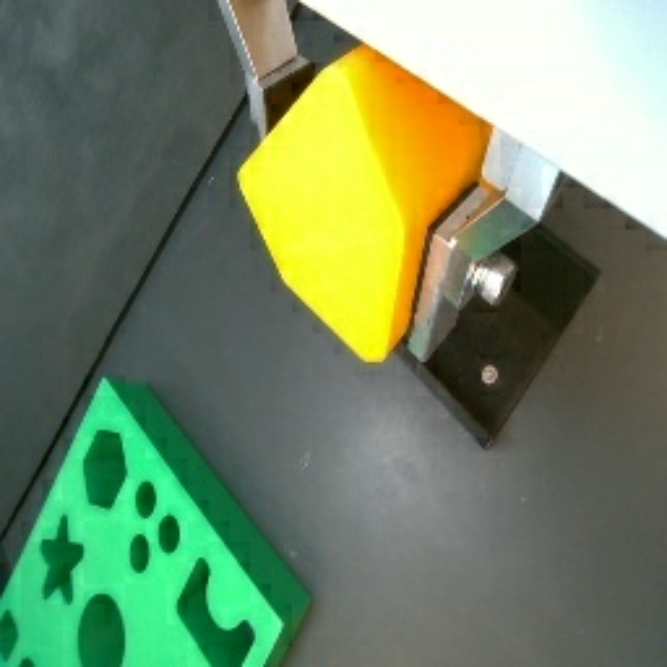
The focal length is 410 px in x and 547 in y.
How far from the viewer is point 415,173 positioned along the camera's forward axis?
106 mm

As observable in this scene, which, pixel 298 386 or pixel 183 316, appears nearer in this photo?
pixel 298 386

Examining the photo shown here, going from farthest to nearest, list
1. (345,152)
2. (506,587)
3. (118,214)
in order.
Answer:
1. (118,214)
2. (506,587)
3. (345,152)

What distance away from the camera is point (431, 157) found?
10.8 centimetres

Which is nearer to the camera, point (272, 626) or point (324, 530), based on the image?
point (272, 626)

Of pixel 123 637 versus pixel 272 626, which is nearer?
pixel 272 626

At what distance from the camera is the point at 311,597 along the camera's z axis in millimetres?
319

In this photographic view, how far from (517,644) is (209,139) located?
0.41m

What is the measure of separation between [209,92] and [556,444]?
0.37 m

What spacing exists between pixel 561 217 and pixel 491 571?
19.2 cm

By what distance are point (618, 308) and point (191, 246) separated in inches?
14.35

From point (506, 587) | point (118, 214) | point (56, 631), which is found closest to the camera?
point (506, 587)

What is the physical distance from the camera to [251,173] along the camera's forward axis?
0.14m

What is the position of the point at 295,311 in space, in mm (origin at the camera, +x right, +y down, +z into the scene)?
(-26, -16, 358)

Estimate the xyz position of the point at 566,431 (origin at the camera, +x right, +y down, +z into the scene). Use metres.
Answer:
(0.160, 0.047, 0.269)

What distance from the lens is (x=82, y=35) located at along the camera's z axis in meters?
0.35

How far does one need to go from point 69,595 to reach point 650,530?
1.457 ft

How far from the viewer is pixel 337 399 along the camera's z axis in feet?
1.09

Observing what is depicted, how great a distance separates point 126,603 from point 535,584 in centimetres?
30.5

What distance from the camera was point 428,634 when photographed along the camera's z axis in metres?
0.28

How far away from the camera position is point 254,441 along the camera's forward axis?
35.6 centimetres

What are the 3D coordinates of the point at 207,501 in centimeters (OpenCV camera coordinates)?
(-9.5, 9.9, 32.5)

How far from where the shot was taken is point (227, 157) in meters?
0.41
